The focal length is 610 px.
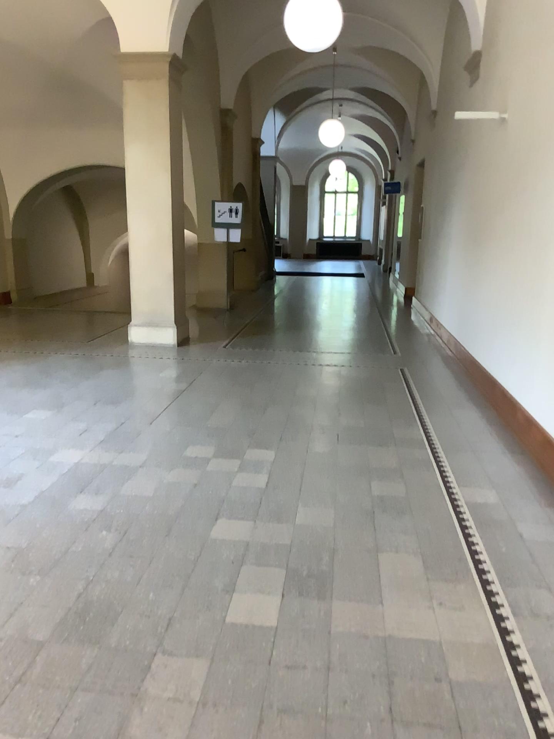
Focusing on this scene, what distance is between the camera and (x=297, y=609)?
95.2 inches

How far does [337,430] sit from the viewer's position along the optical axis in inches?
180

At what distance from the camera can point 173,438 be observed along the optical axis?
4.27 m

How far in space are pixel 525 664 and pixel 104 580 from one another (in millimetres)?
1652

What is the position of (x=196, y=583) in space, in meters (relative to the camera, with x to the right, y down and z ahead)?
(-0.33, 0.93, 2.57)

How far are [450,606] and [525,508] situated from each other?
1138 millimetres

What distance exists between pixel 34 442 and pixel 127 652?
2363mm

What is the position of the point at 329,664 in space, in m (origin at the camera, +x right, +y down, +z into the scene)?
(0.18, 1.04, 2.12)

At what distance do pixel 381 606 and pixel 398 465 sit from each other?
1.56 m

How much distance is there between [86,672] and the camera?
204cm

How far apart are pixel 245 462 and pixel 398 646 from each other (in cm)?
185

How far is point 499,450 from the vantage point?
4.24 metres

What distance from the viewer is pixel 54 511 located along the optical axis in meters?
3.18

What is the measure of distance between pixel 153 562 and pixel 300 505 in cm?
92

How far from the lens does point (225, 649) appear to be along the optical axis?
7.13 feet

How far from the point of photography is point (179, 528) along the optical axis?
302 cm

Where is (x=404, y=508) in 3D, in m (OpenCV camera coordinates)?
(0.69, 0.79, 3.32)

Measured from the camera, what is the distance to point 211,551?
282 centimetres
